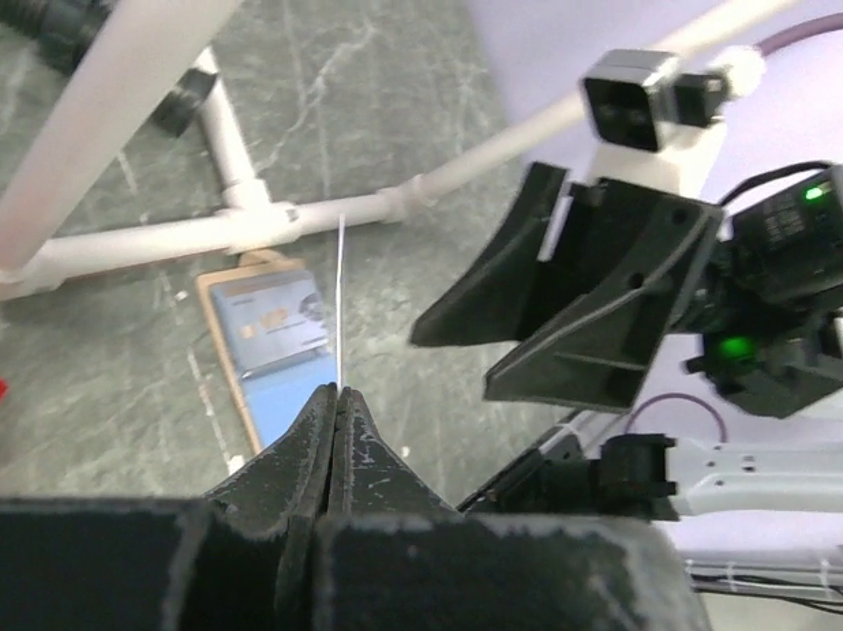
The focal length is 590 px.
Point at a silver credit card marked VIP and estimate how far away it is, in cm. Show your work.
Pixel: (268, 305)
Opposite edges: (259, 276), (287, 366)
Size in pixels = √((287 − 259)² + (366 − 276)²) = 94 px
Physical size ≈ 7.4 cm
Distance = focal length × physical size ÷ size in pixels = 590 × 7.4 ÷ 94 = 46.4 cm
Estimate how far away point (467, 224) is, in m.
0.70
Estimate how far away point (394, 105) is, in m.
0.66
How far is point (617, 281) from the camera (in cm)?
25.7
